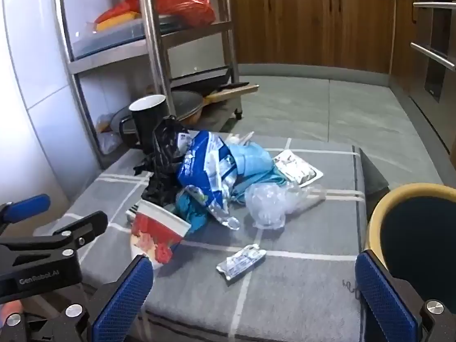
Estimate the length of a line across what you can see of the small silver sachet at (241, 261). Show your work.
Physical span ≈ 5.6 cm
Edges: (223, 276), (260, 248)
Apparent span = √((260 − 223)² + (276 − 248)²) = 46 px
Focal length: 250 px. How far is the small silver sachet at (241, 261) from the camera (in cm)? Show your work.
Depth = focal length × physical span ÷ apparent span = 250 × 5.6 ÷ 46 = 30.4 cm
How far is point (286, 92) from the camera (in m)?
1.424
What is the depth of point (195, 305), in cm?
25.3
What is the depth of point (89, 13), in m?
0.562
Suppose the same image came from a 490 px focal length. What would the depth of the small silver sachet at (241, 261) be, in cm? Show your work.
Depth = focal length × physical span ÷ apparent span = 490 × 5.6 ÷ 46 = 59.7 cm
